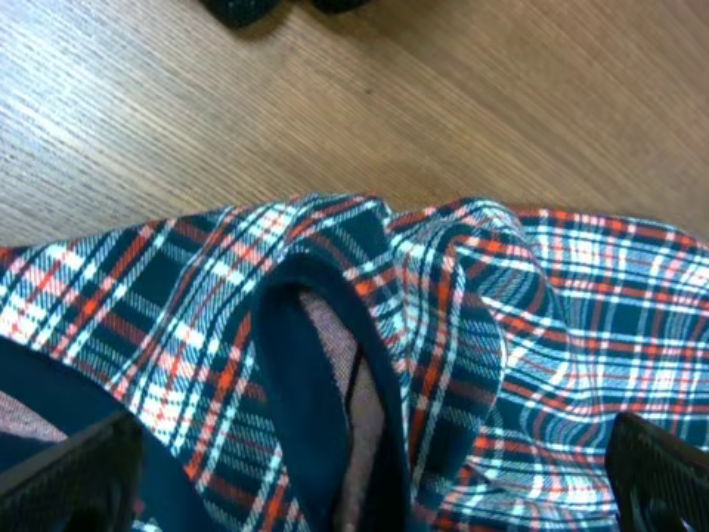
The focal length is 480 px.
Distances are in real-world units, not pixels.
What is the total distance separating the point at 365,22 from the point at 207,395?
19.1 cm

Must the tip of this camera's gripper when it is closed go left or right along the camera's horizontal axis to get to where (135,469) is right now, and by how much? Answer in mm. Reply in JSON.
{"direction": "left", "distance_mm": 47}

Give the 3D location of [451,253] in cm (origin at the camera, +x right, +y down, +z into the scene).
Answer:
(3.9, -0.5, 19.2)

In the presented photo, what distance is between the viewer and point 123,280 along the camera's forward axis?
19.9 cm

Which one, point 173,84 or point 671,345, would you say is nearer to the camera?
point 173,84

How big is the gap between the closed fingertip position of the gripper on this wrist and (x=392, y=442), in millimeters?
83

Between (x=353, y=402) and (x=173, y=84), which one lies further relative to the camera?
(x=173, y=84)

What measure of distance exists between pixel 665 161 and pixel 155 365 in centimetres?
31.9

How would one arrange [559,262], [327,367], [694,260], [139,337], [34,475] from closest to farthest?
[34,475] < [327,367] < [139,337] < [559,262] < [694,260]

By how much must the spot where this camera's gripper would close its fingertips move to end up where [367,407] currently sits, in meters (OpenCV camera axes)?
(0.001, 0.017, 0.080)

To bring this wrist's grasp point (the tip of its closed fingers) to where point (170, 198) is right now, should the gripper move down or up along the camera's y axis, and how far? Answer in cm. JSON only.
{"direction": "up", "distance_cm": 6.5}

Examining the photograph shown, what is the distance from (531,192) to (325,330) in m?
0.167

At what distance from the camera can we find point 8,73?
0.203m

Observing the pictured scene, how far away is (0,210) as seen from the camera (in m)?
0.206

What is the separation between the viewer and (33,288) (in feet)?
0.603

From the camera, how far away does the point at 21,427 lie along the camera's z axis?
179 millimetres

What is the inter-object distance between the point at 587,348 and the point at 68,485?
283 millimetres

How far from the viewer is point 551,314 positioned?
0.764 ft

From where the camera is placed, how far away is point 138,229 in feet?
0.679

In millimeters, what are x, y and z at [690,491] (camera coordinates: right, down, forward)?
(50, 34, 68)

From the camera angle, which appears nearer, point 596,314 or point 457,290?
point 457,290

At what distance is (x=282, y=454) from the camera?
0.173m

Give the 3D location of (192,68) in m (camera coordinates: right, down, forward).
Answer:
(-0.073, -0.090, 0.221)

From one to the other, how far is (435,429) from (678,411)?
233 millimetres

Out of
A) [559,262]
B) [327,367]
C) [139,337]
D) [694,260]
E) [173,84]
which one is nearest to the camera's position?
[327,367]

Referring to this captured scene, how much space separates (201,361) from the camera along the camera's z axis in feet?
0.588

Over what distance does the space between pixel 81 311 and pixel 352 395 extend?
11.0cm
